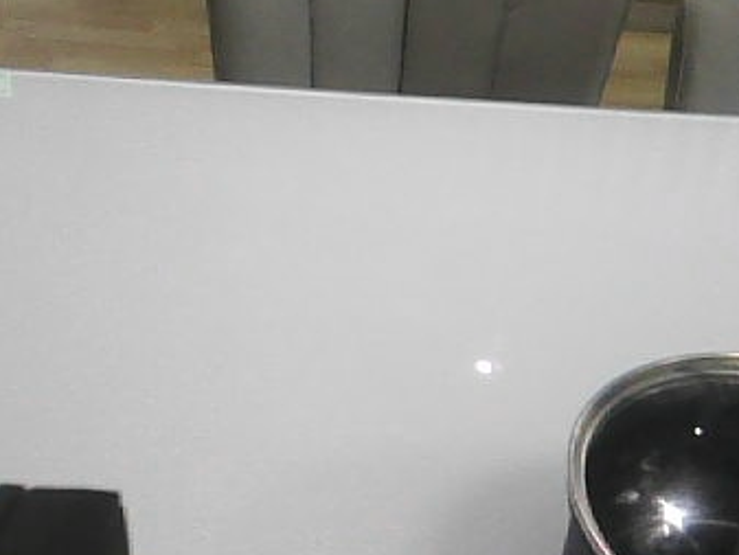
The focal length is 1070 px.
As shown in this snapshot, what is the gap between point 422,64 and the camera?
4.422ft

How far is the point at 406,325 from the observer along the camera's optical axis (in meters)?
0.598

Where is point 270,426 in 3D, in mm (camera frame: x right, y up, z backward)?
(-47, -72, -520)

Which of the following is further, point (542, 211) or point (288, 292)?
point (542, 211)

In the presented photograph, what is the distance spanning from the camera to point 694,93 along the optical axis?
122.6 centimetres

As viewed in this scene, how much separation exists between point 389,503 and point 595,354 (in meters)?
0.168

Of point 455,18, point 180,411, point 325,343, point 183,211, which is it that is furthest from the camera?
point 455,18

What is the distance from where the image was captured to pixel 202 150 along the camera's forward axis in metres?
0.763

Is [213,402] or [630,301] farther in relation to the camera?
[630,301]

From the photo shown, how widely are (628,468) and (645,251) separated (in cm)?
33.4

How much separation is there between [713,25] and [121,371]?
886 millimetres

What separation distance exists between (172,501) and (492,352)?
193 millimetres

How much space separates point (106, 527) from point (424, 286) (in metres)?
0.533

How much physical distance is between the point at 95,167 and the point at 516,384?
1.104 ft

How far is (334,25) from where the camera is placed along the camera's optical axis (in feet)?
4.280

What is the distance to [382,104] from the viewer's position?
85.3cm

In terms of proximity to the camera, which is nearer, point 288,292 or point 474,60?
point 288,292

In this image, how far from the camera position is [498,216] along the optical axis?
2.333ft

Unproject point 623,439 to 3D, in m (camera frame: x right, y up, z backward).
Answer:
(0.093, -0.060, -0.388)

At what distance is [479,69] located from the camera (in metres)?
1.324

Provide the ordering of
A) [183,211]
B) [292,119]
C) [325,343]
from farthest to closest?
[292,119] > [183,211] > [325,343]

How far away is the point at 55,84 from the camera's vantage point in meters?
0.841

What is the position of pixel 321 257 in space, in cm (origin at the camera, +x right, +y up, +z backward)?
(-2.9, 1.2, -65.4)
